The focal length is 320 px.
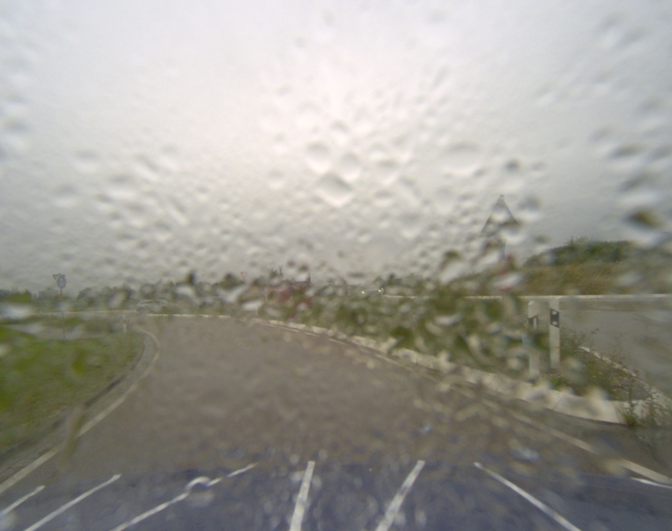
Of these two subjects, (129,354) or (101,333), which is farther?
(101,333)

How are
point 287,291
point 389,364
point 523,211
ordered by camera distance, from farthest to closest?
point 287,291 > point 389,364 > point 523,211

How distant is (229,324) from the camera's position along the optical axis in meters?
18.0

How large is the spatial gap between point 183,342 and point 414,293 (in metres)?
23.5

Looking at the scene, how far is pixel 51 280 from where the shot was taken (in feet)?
44.1

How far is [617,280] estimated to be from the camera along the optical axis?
21.0m

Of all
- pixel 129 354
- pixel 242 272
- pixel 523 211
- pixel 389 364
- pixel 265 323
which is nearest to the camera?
pixel 523 211

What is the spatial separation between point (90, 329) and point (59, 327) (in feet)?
20.2

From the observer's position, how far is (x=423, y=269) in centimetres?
3294

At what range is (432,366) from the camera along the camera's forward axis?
608cm

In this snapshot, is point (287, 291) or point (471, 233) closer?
point (471, 233)

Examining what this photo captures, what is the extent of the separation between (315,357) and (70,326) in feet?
68.2

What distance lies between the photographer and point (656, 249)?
106 ft

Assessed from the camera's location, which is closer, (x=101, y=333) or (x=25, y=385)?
(x=25, y=385)

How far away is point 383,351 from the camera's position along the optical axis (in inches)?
311

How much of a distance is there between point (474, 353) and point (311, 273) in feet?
107

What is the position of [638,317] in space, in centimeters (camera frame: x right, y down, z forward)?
(1026, 183, 1174)

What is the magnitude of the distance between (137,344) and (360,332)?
893 centimetres

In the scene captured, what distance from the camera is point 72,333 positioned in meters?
17.8

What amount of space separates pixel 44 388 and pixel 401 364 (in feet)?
25.6

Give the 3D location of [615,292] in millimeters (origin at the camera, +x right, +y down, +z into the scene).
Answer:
(15413, 1608, 19172)

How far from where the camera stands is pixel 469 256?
20.9 feet

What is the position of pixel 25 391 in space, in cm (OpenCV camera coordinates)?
(-648, 260, 606)
